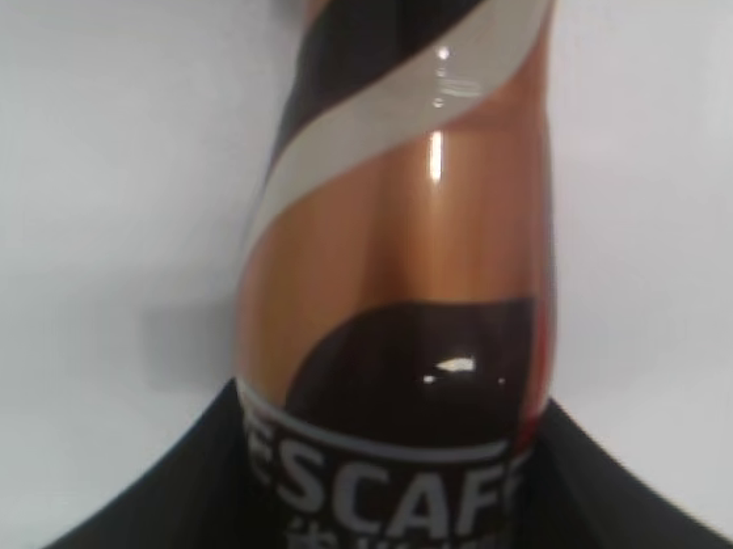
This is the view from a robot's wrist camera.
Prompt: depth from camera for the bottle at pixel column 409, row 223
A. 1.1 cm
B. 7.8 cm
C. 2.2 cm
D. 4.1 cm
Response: B. 7.8 cm

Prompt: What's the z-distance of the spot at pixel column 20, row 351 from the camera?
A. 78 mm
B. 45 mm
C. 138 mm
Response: C. 138 mm

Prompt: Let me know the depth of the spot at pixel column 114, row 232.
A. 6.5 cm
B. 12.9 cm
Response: B. 12.9 cm

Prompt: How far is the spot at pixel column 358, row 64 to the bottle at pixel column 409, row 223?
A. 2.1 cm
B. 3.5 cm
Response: A. 2.1 cm

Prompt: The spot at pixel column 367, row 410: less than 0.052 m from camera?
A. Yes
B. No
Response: B. No

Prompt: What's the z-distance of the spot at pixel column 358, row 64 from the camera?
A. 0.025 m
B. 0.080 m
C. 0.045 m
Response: B. 0.080 m

